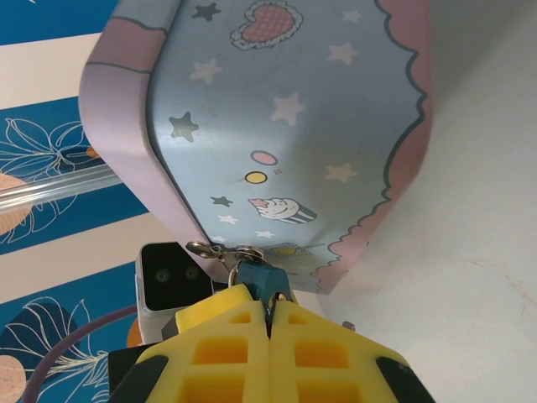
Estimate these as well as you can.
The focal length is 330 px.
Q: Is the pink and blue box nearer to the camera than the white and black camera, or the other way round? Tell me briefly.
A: Pretty sure it's the pink and blue box.
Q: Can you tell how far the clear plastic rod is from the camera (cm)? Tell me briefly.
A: 80.0 cm, roughly.
